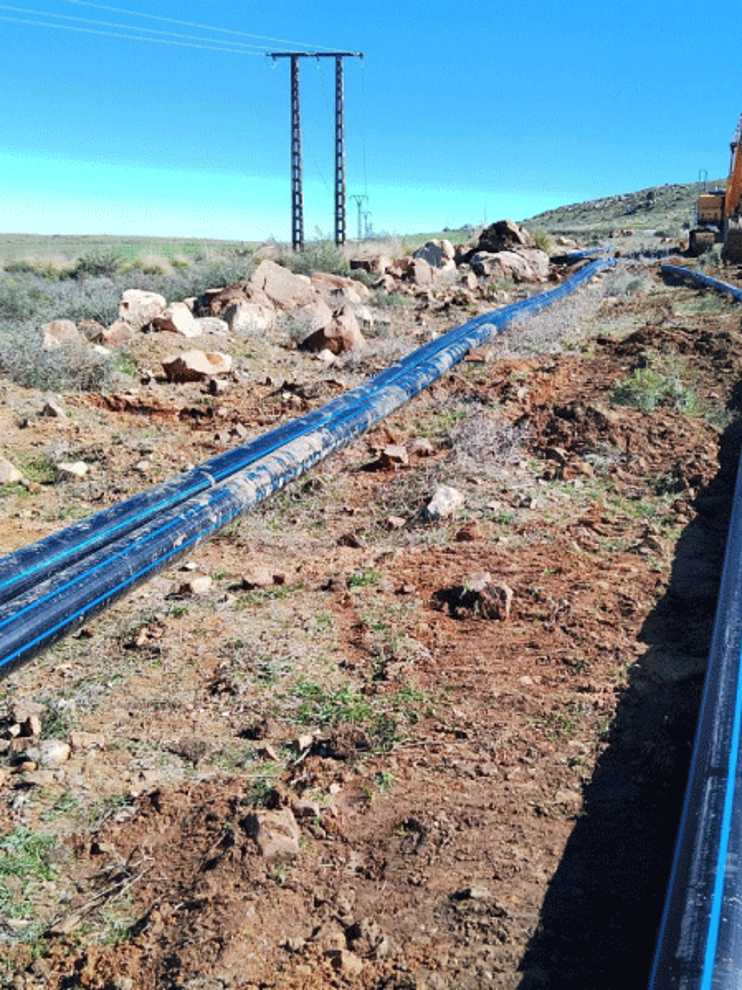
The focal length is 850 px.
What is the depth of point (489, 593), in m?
4.324
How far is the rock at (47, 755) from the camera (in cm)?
322.5
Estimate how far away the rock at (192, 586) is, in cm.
460.5
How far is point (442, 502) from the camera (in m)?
5.559
